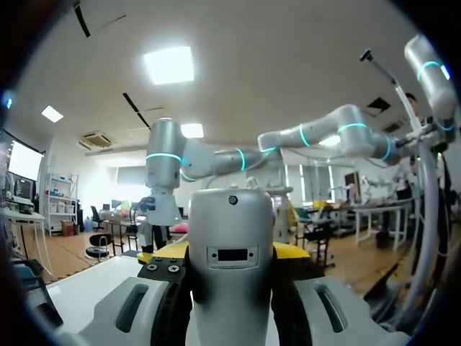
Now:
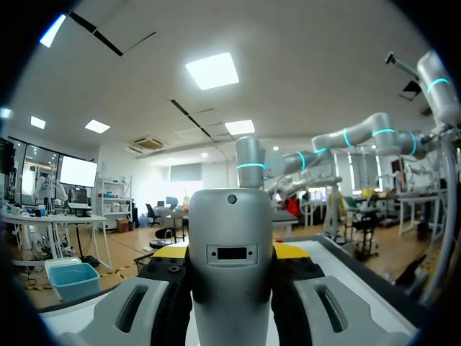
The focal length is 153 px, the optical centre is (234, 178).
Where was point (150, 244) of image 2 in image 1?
[87, 251]
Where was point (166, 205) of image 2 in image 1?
[111, 209]
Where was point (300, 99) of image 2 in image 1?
[255, 105]
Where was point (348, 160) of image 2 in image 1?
[299, 172]
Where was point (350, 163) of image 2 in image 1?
[301, 175]
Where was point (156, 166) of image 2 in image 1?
[104, 166]
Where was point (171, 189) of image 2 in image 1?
[117, 192]
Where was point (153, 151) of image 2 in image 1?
[102, 149]
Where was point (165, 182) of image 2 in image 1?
[112, 184]
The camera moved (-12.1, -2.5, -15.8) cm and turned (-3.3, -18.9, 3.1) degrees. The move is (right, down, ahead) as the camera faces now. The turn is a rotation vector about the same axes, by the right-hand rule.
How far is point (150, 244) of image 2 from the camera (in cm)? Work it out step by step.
Same point in image 1: (87, 251)
Lens distortion: too large to triangulate
Estimated depth ≈ 158.0 cm
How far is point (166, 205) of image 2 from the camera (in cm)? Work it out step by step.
Same point in image 1: (111, 209)
Lens distortion: too large to triangulate
Estimated depth ≈ 522.5 cm
